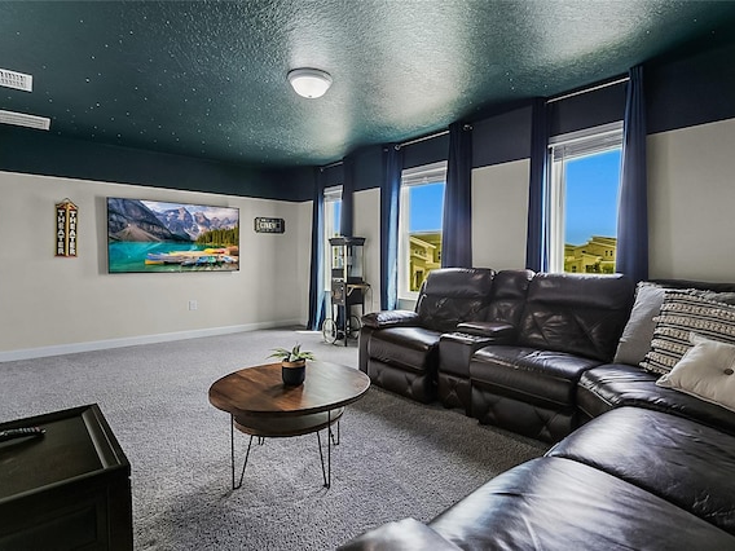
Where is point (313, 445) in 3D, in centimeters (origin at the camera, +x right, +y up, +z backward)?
(-34, -108, -256)

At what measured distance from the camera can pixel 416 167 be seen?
4.94m

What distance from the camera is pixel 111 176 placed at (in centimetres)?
538

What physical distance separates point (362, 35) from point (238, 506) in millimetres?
2780

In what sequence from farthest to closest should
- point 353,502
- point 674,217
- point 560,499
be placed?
point 674,217, point 353,502, point 560,499

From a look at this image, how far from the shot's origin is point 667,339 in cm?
217

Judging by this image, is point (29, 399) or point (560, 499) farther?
point (29, 399)

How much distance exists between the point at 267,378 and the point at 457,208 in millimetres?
2799

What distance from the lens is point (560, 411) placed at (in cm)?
234

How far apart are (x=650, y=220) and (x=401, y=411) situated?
7.82 ft

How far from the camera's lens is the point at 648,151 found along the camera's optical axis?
2.95 metres

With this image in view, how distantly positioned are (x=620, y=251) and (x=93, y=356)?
5.61 meters

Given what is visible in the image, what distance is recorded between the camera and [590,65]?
2913 millimetres

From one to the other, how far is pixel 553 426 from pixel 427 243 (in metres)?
2.97

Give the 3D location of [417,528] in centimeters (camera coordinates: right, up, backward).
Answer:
(11, -58, -91)

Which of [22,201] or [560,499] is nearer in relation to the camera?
[560,499]

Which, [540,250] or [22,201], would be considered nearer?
[540,250]

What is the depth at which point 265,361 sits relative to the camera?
4546 mm

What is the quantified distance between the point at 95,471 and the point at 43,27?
9.15 ft

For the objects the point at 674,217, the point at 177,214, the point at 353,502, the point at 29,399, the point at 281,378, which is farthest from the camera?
the point at 177,214

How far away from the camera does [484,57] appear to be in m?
2.83

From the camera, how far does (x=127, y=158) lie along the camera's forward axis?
5.49m

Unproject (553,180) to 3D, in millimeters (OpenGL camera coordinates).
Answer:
(1718, 878, -3625)
